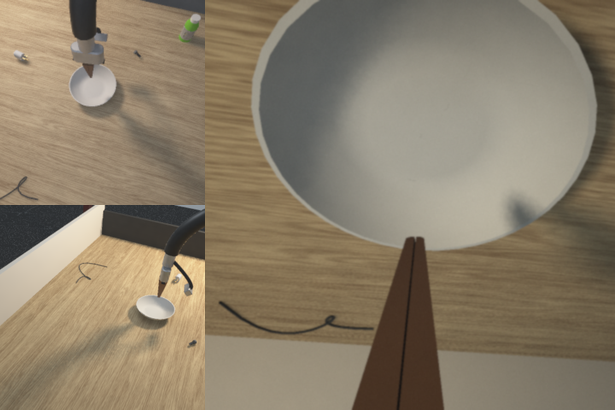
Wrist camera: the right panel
- Are the gripper fingertips closer than 6 cm to the bowl at pixel [425, 115]?
- No
